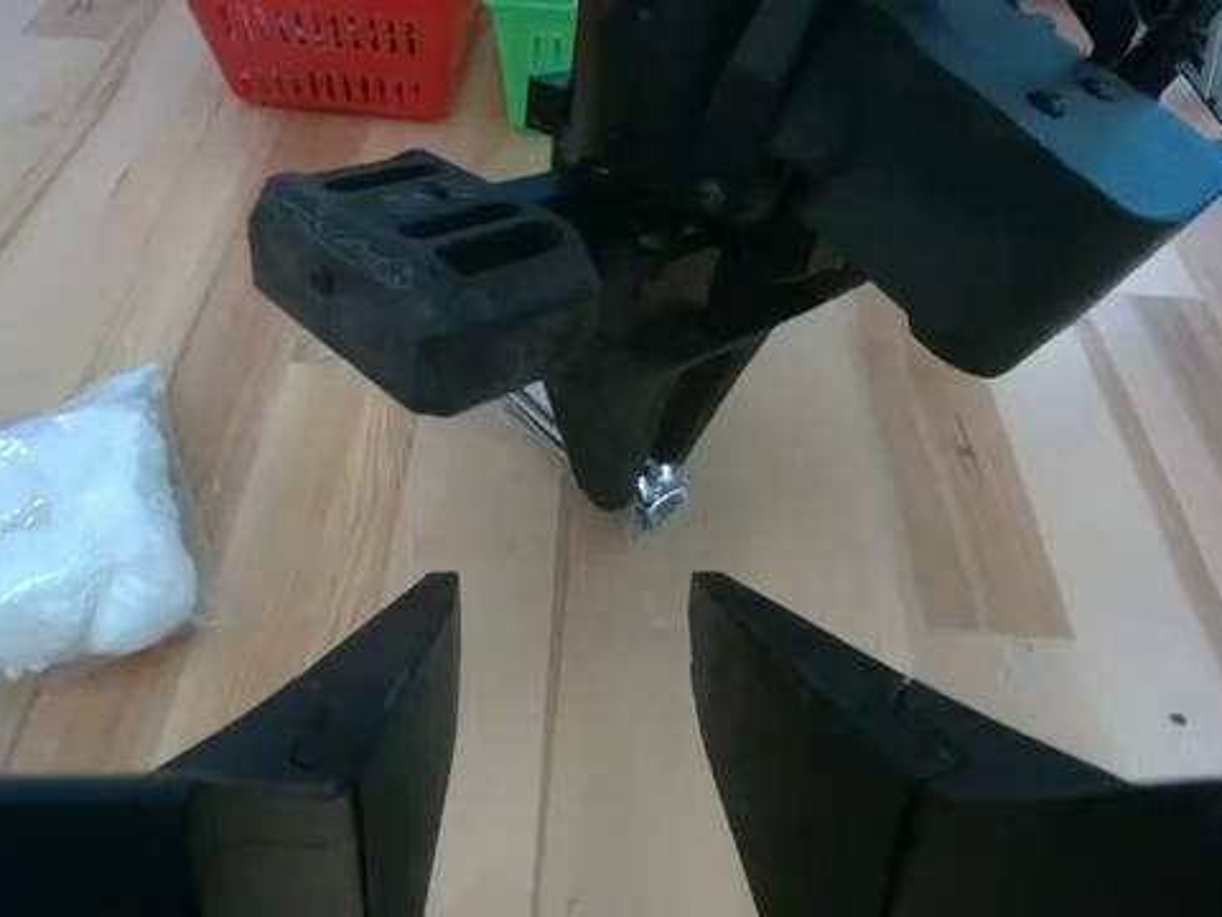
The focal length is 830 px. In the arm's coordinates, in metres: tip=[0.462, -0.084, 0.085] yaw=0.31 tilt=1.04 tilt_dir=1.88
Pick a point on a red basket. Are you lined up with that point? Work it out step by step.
Red basket: at (329, 54)
Going straight down, the gripper lands at: (556, 822)
Error right in the picture ≈ -0.081 m
Error up in the picture ≈ 0.268 m
Picture right, in the arm's axes = (cos(yaw), sin(yaw)) = (cos(0.31), sin(0.31)) = (0.952, 0.305)
Picture up, in the arm's axes = (-sin(yaw), cos(yaw)) = (-0.305, 0.952)
Move = error right × picture right + error up × picture up = -0.081 × (0.952, 0.305) + 0.268 × (-0.305, 0.952) = (-0.159, 0.230) m
New position = tip + move = (0.462, -0.084) + (-0.159, 0.230) = (0.303, 0.146) m
Distance to move = √((-0.159)² + 0.230²) = 0.280 m
Lined up (within 0.02 m)? 0.280 ≥ 0.02, so no
